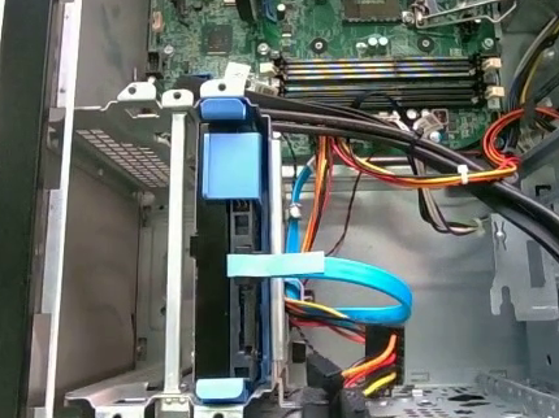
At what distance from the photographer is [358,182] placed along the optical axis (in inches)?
14.06

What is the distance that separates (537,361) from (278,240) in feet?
0.66

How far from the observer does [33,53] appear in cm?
19.6

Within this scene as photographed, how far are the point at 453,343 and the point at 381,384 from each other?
0.561 feet

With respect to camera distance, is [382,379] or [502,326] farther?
[502,326]

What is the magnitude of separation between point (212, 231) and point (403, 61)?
0.22 metres

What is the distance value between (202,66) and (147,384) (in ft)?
0.73

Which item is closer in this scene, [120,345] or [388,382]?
[388,382]

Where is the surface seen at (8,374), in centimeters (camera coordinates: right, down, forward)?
(-9.0, 5.5, 17.4)

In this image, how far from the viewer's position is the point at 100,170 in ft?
0.93

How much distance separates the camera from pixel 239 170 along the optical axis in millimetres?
200

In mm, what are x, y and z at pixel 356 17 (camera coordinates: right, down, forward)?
(55, -136, 361)

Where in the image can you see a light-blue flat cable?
(358,273)

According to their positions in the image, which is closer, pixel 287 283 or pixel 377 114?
pixel 287 283

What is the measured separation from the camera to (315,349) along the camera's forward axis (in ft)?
1.10

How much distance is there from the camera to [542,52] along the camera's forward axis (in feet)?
1.11

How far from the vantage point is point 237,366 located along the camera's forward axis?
0.624 ft

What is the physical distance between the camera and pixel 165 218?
0.36 meters
